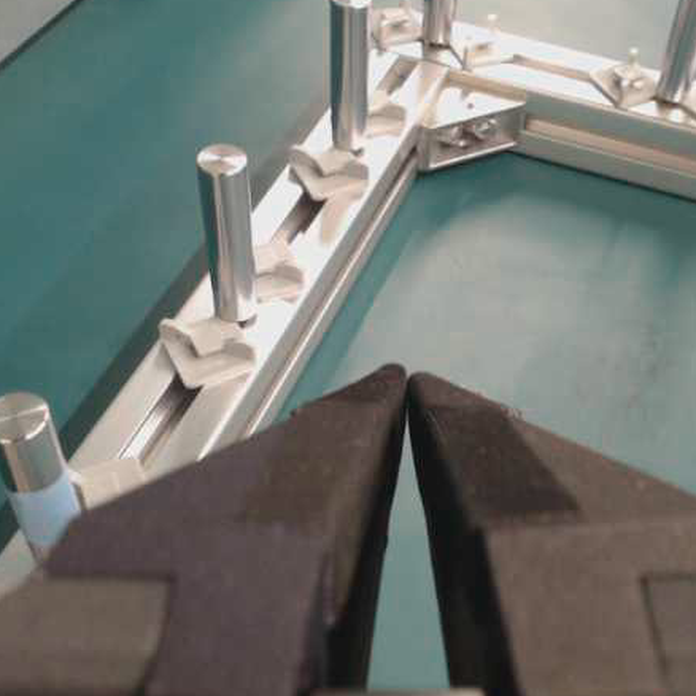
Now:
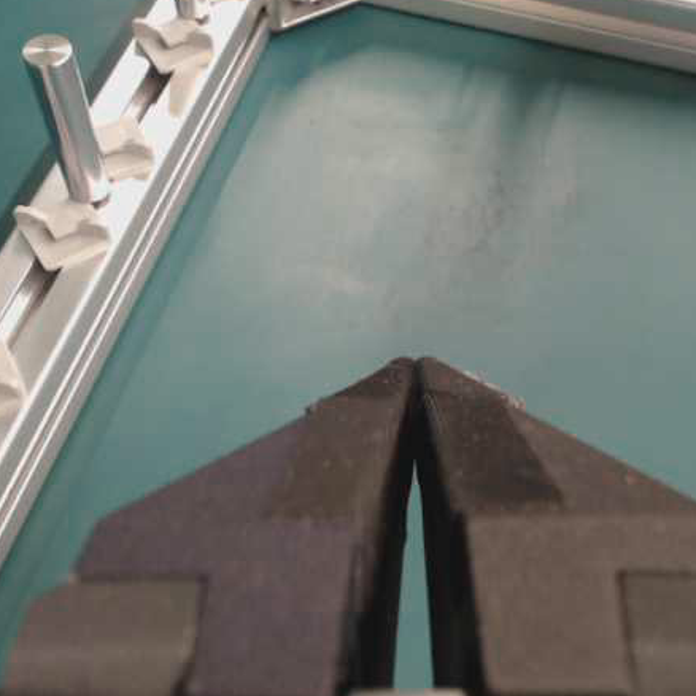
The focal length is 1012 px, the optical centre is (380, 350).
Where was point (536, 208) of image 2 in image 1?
[692, 368]
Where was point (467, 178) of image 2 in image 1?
[619, 331]
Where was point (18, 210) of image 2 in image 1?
[163, 323]
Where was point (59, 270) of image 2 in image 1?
[199, 389]
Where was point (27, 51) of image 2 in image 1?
[202, 158]
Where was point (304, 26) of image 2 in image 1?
[451, 168]
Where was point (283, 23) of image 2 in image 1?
[431, 163]
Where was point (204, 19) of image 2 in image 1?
[359, 151]
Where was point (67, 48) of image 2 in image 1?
[240, 159]
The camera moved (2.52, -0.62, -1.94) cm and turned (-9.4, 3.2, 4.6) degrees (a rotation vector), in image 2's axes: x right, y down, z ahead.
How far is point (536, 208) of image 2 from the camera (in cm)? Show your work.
Match in image 1: (692, 368)
Lens distortion: small
Without the rotation = (692, 368) rotated by (9.4, -3.2, -4.6) degrees = (628, 179)
Disparity in x = 628 - 536 = 92 px
Pixels from centre = 628 - 380 = 248 px
Depth = (focal length · move right - pixels from centre · move ahead) / disparity = (1012 · 2.52 - 248 · (-1.94)) / 92 = (2550.24 - (-481.12)) / 92 = 3031.36 / 92 = 32.9 cm
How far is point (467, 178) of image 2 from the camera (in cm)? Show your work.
Match in image 1: (619, 331)
Lens distortion: small
Without the rotation = (619, 331) rotated by (9.4, -3.2, -4.6) degrees = (555, 147)
Disparity in x = 555 - 467 = 88 px
Pixels from centre = 555 - 380 = 175 px
Depth = (focal length · move right - pixels from centre · move ahead) / disparity = (1012 · 2.52 - 175 · (-1.94)) / 88 = (2550.24 - (-339.5)) / 88 = 2889.74 / 88 = 32.8 cm
